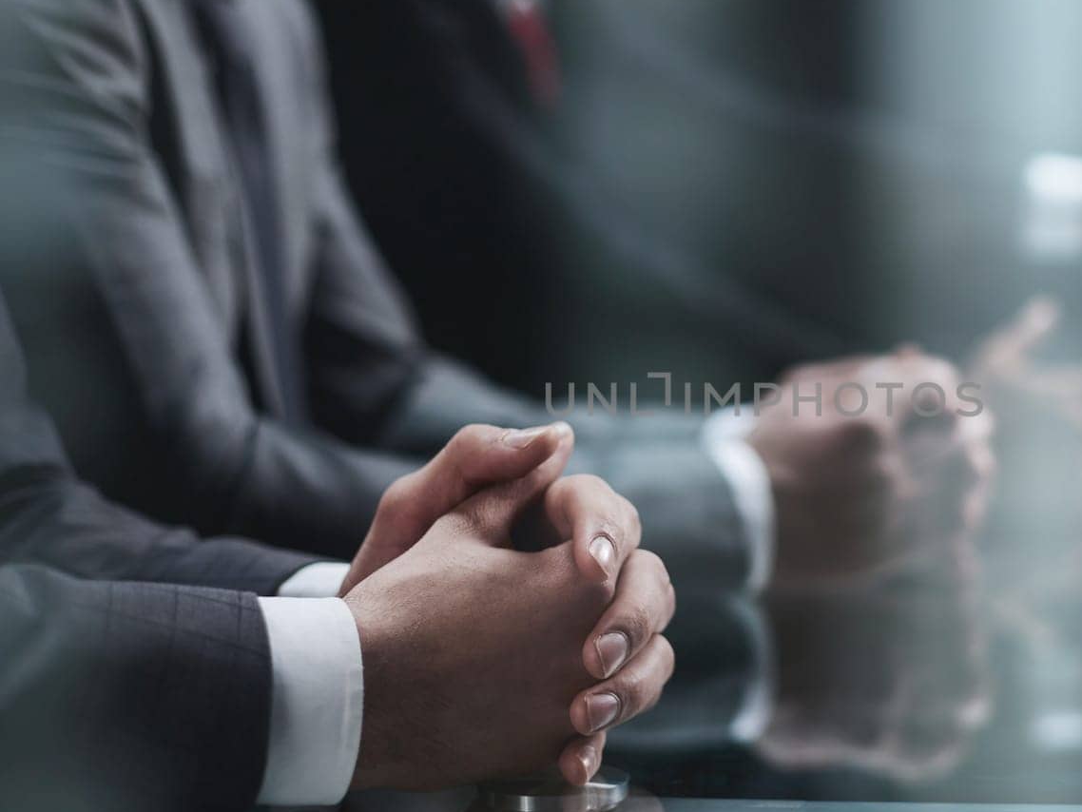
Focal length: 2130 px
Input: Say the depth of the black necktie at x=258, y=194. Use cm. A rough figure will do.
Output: 117
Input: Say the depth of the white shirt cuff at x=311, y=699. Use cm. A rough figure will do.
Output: 81
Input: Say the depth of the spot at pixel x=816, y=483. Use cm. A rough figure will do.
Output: 120
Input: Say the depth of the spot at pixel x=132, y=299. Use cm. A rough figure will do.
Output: 98
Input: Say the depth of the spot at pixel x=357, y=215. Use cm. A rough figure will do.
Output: 140
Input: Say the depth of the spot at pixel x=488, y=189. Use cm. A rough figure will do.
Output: 161
